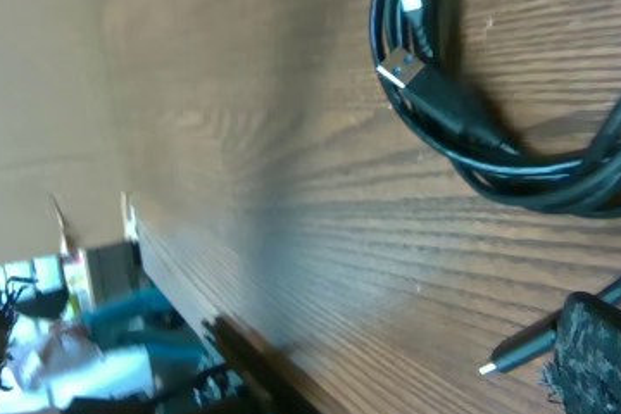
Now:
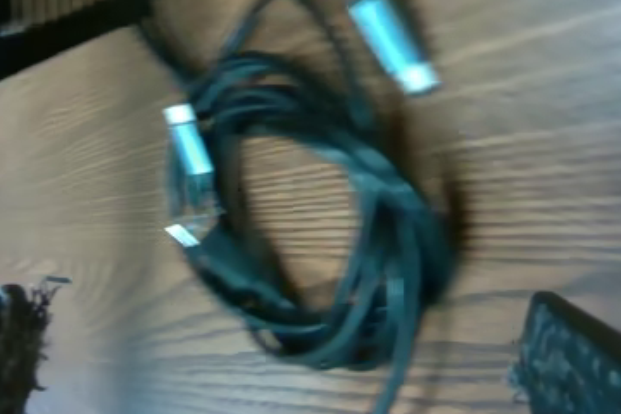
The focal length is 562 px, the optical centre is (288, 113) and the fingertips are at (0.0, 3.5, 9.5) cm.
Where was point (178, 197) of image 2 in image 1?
[379, 40]
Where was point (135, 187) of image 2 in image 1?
[298, 37]
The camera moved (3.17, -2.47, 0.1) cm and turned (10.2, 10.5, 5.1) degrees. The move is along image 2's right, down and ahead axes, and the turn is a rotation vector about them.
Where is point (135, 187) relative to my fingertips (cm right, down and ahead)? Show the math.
In image 1: (298, 37)
Lens distortion: small
With the camera's turn undone = (298, 37) rotated by (-10.2, -10.5, -5.1) degrees = (192, 141)
Parallax in x = 192 - 135 = 57 px
Pixels from centre = 192 - 288 = -96 px
Depth = (focal length * move right - pixels from centre * move ahead) / parallax = (562 * 3.17 - (-96) * 0.1) / 57 = (1781.54 - (-9.6)) / 57 = 1791.14 / 57 = 31.4 cm
Right of the camera = (x - centre x) * depth / focal length = (135 - 288) * 31.4 / 562 = -8.5 cm
Down from the camera = (y - centre y) * depth / focal length = (187 - 113) * 31.4 / 562 = 4.1 cm
From the fingertips = (right, down, depth) - fingertips = (-8.5, 4.1, 31.4) - (0.0, 3.5, 9.5) = (-8.5, 0.6, 21.9) cm
Would closing now pinch that exact spot? no
